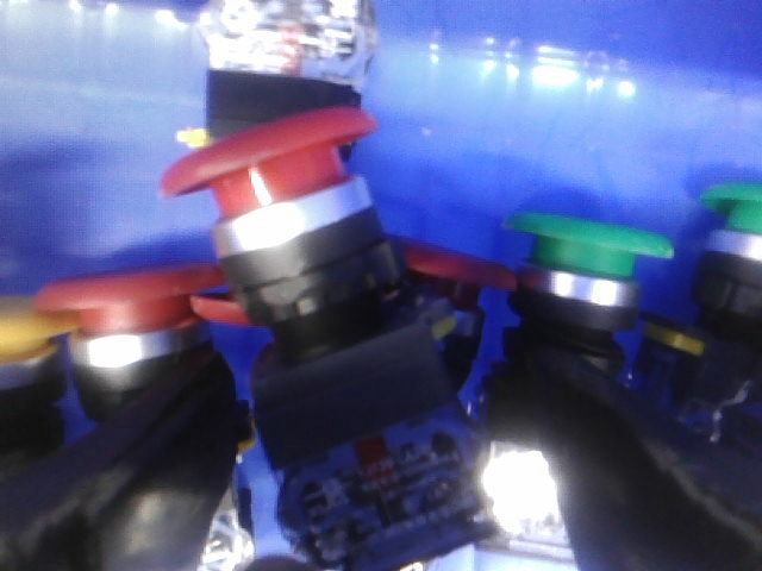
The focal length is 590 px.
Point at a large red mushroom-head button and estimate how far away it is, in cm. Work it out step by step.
Pixel: (283, 159)
Endpoints: (171, 196), (368, 132)
Size in pixels = √((368 - 171)² + (196 - 132)²) = 207 px
Actual size ≈ 3.5 cm
Distance from the camera = focal length · actual size / size in pixels = 590 · 3.5 / 207 = 10.0 cm
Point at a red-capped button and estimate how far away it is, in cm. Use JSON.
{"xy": [461, 274], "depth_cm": 11.9}
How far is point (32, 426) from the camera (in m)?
0.122
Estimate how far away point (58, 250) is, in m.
0.141
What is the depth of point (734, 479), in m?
0.068
